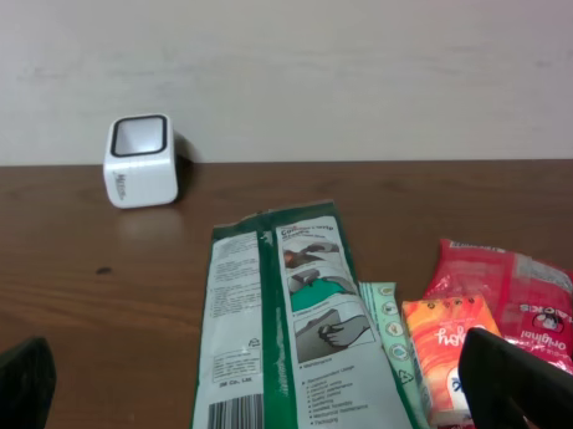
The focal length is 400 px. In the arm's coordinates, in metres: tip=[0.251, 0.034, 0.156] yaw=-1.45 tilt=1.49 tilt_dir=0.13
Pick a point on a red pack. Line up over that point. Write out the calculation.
Red pack: at (525, 286)
Spot straight below the gripper: below the image
Offset right in the image ≈ 0.191 m
Offset up in the image ≈ 0.168 m
Image right, in the arm's axes = (cos(yaw), sin(yaw)) = (cos(-1.45), sin(-1.45)) = (0.121, -0.993)
Image up, in the arm's axes = (-sin(yaw), cos(yaw)) = (0.993, 0.121)
Move = offset right × image right + offset up × image up = 0.191 × (0.121, -0.993) + 0.168 × (0.993, 0.121) = (0.190, -0.169) m
Target = tip + move = (0.251, 0.034) + (0.190, -0.169) = (0.441, -0.135) m
Length of the move = √(0.190² + (-0.169)²) = 0.254 m
Lined up before the move (within 0.02 m)? 0.254 ≥ 0.02, so no
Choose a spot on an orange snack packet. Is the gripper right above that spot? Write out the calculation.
Orange snack packet: at (440, 318)
Spot straight below the gripper: below the image
Offset right in the image ≈ 0.111 m
Offset up in the image ≈ 0.128 m
Image right, in the arm's axes = (cos(yaw), sin(yaw)) = (cos(-1.45), sin(-1.45)) = (0.121, -0.993)
Image up, in the arm's axes = (-sin(yaw), cos(yaw)) = (0.993, 0.121)
Move = offset right × image right + offset up × image up = 0.111 × (0.121, -0.993) + 0.128 × (0.993, 0.121) = (0.141, -0.095) m
Target = tip + move = (0.251, 0.034) + (0.141, -0.095) = (0.392, -0.061) m
Length of the move = √(0.141² + (-0.095)²) = 0.170 m
Lined up (within 0.02 m)? 0.170 ≥ 0.02, so no
